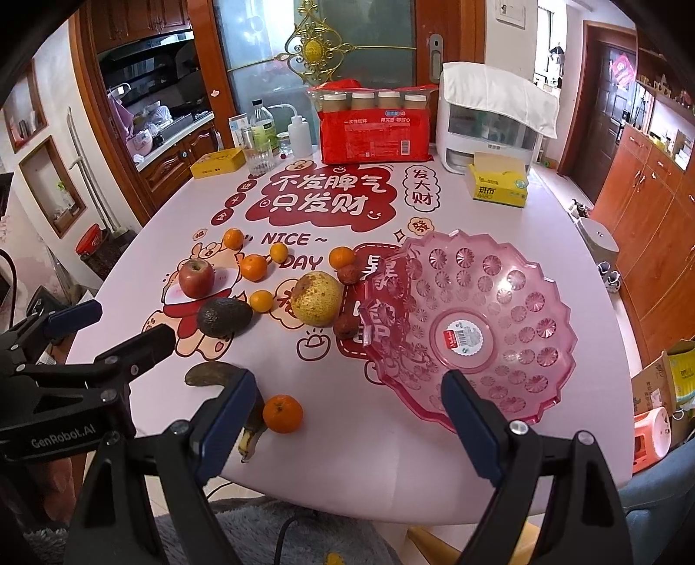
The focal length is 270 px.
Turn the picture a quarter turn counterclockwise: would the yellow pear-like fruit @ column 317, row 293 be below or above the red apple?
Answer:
above
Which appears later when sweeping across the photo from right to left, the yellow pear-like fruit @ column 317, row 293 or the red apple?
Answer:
the red apple
